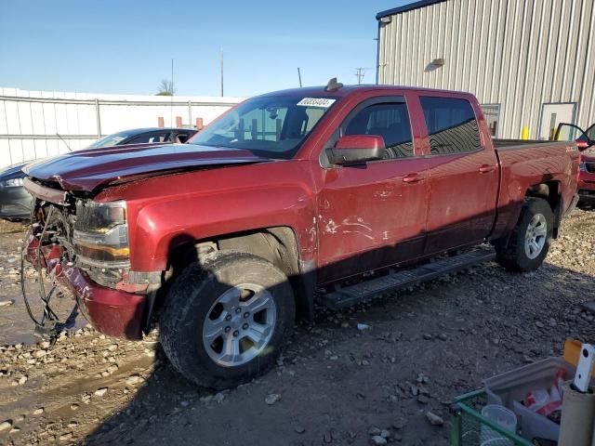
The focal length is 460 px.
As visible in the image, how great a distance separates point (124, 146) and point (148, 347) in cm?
165

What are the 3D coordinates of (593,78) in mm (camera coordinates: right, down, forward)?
(8338, -4071, 12984)

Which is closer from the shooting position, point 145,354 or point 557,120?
point 145,354

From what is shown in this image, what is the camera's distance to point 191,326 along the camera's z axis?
280cm

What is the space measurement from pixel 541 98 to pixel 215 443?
1523 centimetres

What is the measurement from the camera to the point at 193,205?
8.98ft

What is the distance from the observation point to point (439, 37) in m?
17.3

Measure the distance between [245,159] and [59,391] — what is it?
203cm

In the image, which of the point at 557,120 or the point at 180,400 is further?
the point at 557,120

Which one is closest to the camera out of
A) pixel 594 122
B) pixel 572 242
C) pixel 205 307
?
pixel 205 307

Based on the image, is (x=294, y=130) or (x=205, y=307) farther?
(x=294, y=130)

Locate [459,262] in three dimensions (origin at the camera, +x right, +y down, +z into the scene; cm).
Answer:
(159, 39, 452)

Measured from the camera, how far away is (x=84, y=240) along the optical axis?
9.02 feet

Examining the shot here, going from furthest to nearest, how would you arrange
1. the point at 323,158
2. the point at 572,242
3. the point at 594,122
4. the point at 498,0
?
the point at 498,0 → the point at 594,122 → the point at 572,242 → the point at 323,158

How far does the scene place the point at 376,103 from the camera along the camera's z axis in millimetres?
3840

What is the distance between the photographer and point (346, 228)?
11.5 feet

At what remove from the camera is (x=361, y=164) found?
3.56 meters

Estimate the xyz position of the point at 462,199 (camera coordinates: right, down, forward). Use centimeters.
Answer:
(157, -23, 439)

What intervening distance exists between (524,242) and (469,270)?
0.70 m

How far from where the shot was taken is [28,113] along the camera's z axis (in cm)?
1389

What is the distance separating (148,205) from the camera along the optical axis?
2.61 meters

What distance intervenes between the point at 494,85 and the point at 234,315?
50.9ft

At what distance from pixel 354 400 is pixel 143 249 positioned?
1633 mm
